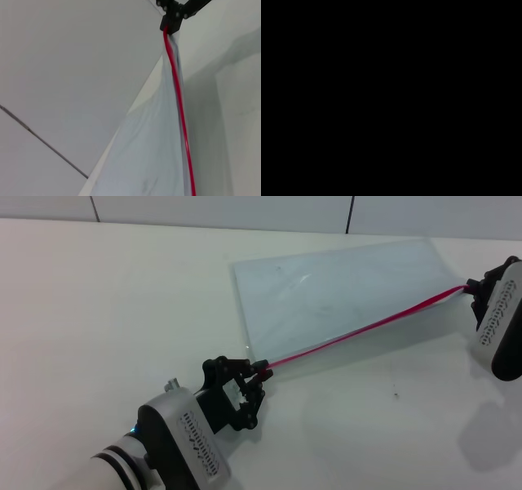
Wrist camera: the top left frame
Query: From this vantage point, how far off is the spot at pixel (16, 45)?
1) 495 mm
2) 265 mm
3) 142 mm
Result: 1
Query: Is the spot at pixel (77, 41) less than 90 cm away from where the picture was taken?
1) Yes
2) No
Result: 1
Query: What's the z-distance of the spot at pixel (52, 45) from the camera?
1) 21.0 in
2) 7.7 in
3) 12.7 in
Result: 1
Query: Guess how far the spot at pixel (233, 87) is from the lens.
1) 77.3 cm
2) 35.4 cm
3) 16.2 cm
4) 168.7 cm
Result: 2
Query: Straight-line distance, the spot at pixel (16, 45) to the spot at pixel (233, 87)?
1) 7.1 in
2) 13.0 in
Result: 2
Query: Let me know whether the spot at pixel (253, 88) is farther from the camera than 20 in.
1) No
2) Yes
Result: 1
